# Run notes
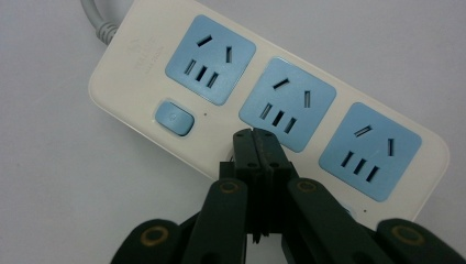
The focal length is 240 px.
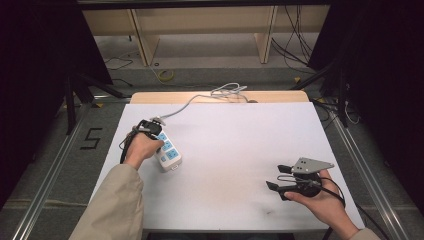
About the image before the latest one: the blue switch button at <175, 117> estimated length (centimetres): 1.9
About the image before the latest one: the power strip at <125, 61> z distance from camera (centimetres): 11.9
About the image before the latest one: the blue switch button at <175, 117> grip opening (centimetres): 1.0
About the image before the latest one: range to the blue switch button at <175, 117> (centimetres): 11.3
